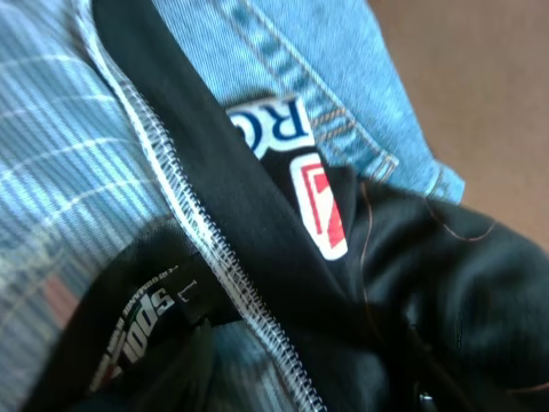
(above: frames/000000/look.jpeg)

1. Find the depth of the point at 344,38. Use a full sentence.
The camera's distance to the point at 344,38 comes out to 124 mm.
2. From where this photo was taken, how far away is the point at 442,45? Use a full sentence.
The point at 442,45 is at a depth of 188 mm.
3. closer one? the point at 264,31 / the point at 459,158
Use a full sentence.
Of the point at 264,31 and the point at 459,158, the shallower in depth is the point at 264,31.
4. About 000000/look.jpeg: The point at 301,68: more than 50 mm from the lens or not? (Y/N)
Y
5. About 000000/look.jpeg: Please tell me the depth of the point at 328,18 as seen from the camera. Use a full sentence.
By my estimate, the point at 328,18 is 120 mm from the camera.
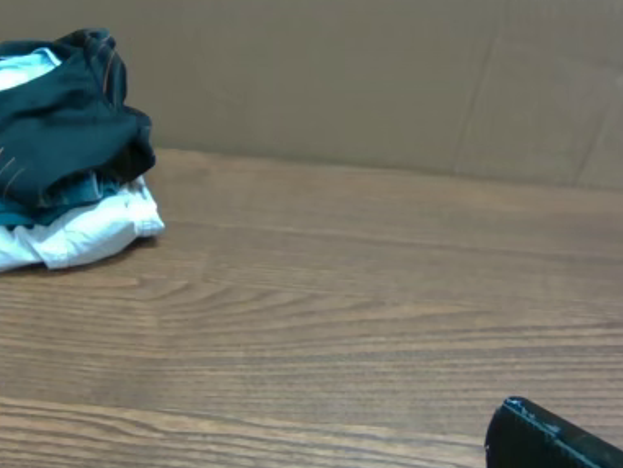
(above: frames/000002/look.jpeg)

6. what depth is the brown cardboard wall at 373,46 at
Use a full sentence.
The estimated depth of the brown cardboard wall at 373,46 from the camera is 565 mm.
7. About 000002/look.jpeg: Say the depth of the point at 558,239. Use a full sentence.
The camera's distance to the point at 558,239 comes out to 541 mm.
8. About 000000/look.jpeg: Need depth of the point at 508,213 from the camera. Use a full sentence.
The camera depth at the point at 508,213 is 223 mm.
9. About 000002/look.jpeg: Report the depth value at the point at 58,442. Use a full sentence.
Relative to the camera, the point at 58,442 sits at a depth of 264 mm.
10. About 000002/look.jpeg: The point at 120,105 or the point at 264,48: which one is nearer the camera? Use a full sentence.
Out of the point at 120,105 and the point at 264,48, closest to the camera is the point at 120,105.
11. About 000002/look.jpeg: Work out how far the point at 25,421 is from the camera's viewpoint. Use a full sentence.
By my estimate, the point at 25,421 is 271 mm from the camera.
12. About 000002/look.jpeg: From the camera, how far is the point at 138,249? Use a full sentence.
From where the picture was taken, the point at 138,249 is about 424 mm away.
